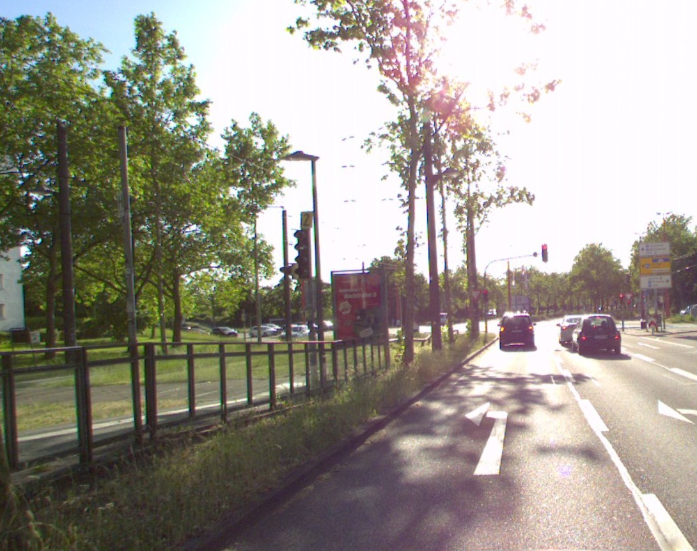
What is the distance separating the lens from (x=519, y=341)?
28.2m

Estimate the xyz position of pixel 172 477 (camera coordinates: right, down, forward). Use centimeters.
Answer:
(-127, 155, 529)

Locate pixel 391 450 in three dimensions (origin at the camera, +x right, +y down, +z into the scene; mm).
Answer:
(524, 2013, 7299)

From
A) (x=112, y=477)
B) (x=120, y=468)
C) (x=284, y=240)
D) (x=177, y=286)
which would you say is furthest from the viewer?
(x=177, y=286)

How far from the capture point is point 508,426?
823 cm

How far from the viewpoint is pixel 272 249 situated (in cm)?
5436

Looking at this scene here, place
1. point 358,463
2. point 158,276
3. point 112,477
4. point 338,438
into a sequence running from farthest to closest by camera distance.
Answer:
1. point 158,276
2. point 338,438
3. point 358,463
4. point 112,477

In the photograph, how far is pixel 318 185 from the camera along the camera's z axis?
1246 centimetres

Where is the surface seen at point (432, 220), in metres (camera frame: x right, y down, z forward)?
(2.84, -1.76, 20.46)

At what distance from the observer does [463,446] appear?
7173mm

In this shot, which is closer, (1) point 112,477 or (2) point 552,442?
(1) point 112,477

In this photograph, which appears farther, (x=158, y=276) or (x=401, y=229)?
(x=158, y=276)

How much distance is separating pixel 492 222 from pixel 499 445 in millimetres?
27641

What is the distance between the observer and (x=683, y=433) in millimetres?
7024

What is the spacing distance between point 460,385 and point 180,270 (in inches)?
1488

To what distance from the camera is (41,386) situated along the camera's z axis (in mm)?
19501

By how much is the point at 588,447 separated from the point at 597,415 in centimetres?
231

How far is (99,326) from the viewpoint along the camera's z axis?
62622mm

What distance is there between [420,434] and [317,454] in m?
1.87

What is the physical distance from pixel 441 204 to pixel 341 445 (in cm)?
1872

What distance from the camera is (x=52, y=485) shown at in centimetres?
502

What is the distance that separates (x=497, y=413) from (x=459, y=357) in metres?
11.3

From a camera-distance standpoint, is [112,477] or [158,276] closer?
[112,477]
